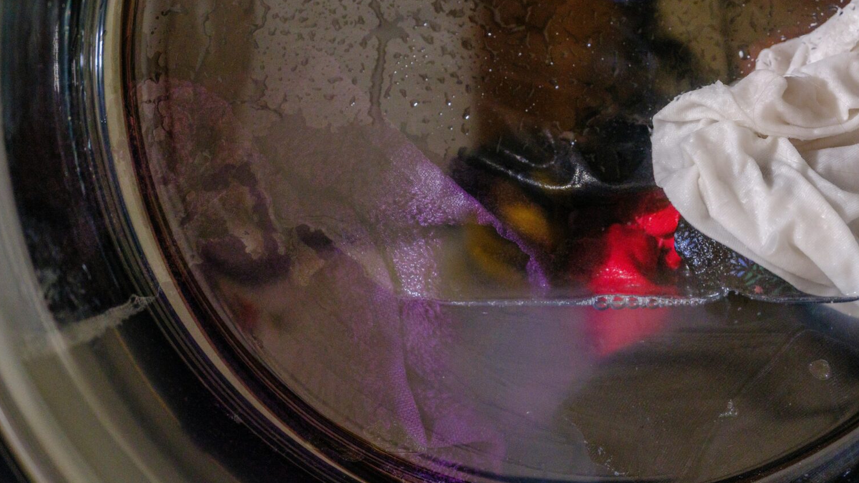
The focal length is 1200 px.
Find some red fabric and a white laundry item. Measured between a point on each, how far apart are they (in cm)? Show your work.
Red fabric: pixel (634, 276), depth ≈ 32.4 cm
White laundry item: pixel (858, 136), depth ≈ 31.3 cm
Difference in the image plane ≈ 6.9 cm
Depth difference = 32.4 - 31.3 = 1.1 cm
Distance = √(difference in the image plane² + depth difference²) = √(6.9² + 1.1²) = 7.0 cm
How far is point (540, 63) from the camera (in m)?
0.317
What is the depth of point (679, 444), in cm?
30.3
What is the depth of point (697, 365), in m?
0.308
